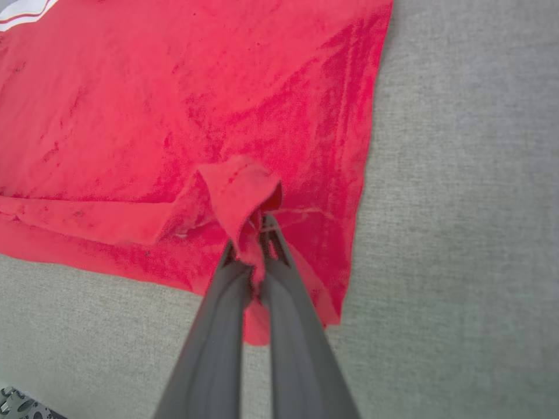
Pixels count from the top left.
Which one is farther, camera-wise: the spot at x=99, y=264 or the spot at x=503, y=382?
spot at x=99, y=264
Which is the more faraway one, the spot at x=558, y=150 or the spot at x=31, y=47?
spot at x=31, y=47
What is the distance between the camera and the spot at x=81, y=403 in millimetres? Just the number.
187
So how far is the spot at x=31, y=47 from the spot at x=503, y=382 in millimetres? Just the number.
450
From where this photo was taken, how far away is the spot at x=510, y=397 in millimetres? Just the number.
122
